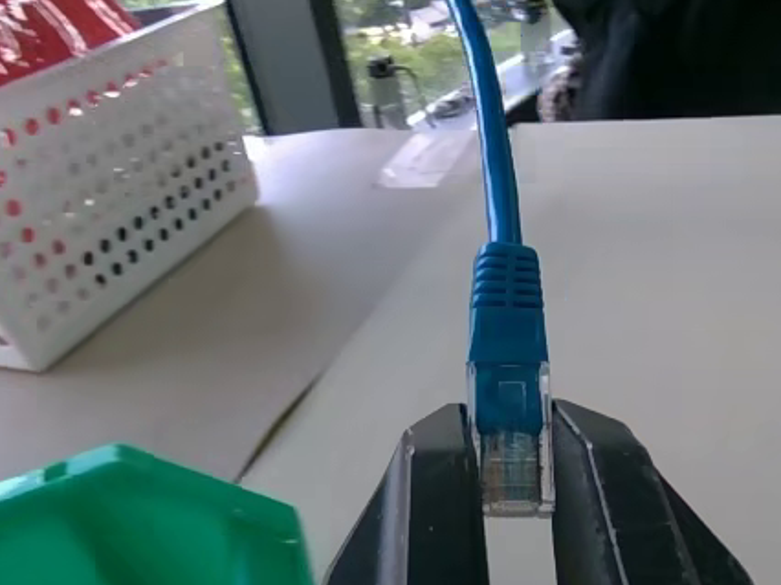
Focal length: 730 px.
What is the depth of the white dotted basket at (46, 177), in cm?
36.9
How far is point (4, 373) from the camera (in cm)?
42.2
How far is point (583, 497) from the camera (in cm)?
7.5
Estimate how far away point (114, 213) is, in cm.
41.0
